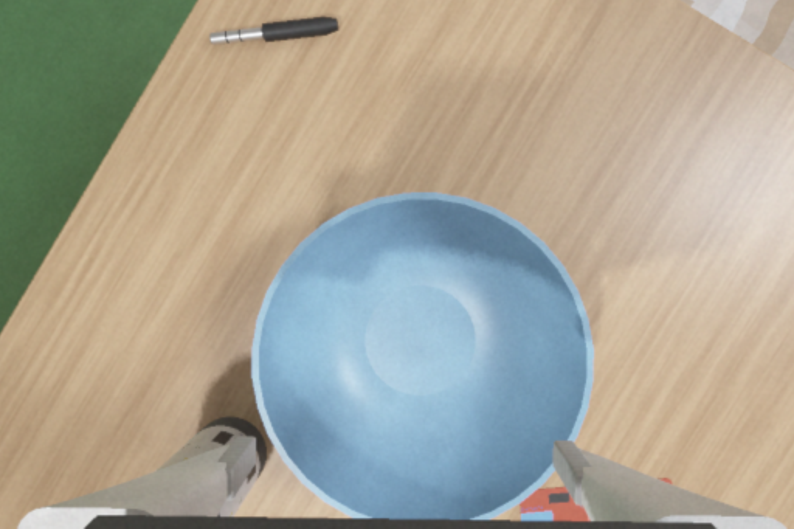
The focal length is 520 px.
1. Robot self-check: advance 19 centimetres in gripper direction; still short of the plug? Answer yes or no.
no
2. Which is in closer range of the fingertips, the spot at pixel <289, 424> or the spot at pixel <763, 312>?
the spot at pixel <289, 424>
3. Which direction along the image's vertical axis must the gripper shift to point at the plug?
up
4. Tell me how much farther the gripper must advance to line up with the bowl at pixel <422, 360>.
approximately 12.1 centimetres
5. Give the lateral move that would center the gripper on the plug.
left 6.8 centimetres
